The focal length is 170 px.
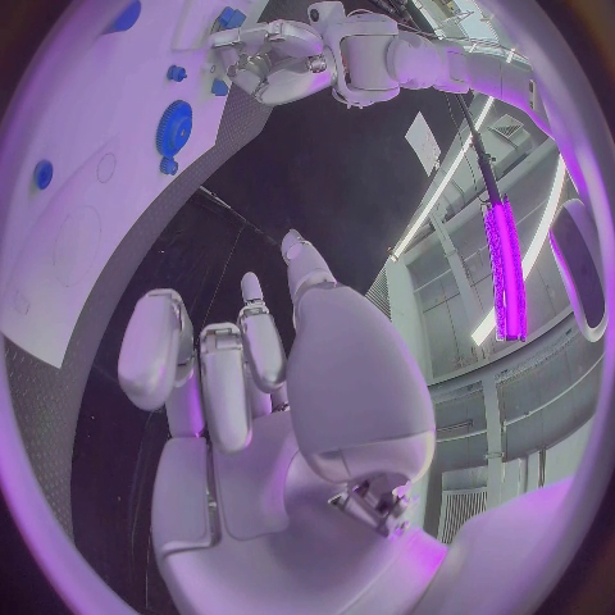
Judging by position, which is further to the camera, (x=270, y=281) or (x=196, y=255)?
(x=270, y=281)

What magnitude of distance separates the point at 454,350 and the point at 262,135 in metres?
3.06

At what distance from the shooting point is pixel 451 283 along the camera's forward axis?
220.2cm

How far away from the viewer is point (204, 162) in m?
0.28

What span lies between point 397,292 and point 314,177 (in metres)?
1.87

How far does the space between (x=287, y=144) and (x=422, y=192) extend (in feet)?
3.06

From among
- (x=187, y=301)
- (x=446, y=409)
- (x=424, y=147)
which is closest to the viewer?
(x=187, y=301)

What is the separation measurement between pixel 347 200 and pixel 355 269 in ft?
1.32

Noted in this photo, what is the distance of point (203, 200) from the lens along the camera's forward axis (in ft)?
2.40

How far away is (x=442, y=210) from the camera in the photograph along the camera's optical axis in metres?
2.37

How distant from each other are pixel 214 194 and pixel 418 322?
110.99 inches

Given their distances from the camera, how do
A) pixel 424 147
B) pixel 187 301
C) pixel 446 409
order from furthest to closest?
pixel 446 409, pixel 424 147, pixel 187 301

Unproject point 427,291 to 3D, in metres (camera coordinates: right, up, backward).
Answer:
(2.171, 0.212, -2.531)

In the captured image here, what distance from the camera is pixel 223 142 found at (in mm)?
307

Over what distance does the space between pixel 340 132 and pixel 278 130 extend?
13.01 inches

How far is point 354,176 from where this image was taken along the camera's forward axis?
86.8cm

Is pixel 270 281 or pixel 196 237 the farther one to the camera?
pixel 270 281

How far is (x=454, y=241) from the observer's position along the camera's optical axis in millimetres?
2167

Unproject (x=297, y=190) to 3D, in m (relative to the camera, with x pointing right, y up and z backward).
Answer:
(-0.022, 0.515, -0.873)

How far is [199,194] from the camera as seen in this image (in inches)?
28.38

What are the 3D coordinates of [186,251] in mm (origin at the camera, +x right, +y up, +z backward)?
(-519, 198, -662)

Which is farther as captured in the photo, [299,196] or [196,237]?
[299,196]

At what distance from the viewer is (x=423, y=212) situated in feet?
6.30
